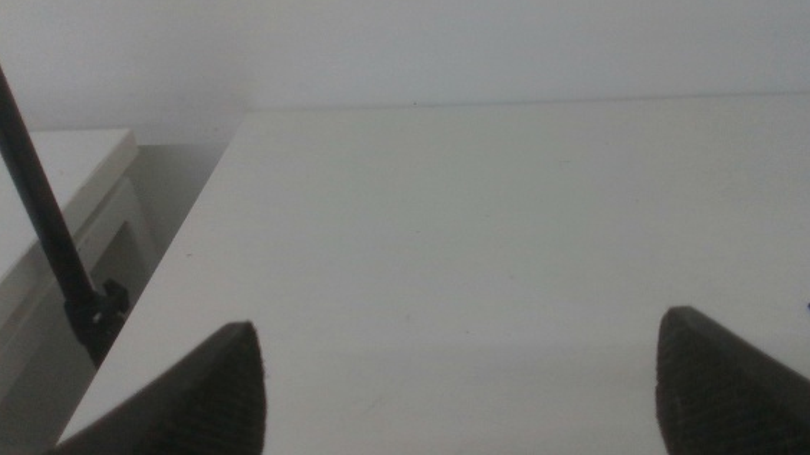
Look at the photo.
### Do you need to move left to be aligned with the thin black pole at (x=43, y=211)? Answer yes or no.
yes

